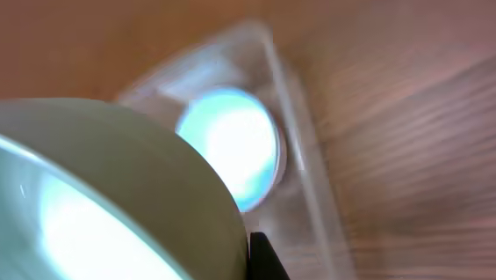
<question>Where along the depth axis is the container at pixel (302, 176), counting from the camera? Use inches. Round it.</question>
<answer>12</answer>
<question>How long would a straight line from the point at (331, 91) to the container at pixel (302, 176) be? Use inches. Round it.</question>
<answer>4</answer>
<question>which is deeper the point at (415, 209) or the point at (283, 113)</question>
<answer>point at (283, 113)</answer>
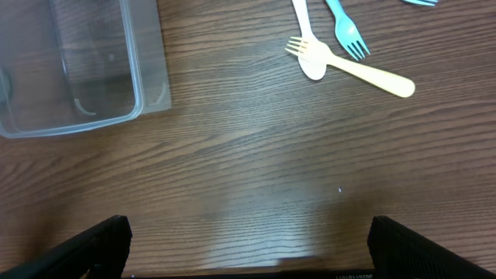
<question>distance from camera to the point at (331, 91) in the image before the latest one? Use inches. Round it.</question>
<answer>11</answer>
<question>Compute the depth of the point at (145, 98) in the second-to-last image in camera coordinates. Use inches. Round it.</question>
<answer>11</answer>
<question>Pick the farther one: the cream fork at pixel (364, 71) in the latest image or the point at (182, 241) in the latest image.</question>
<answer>point at (182, 241) in the latest image</answer>
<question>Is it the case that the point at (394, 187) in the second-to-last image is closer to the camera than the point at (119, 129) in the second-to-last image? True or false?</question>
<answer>False</answer>
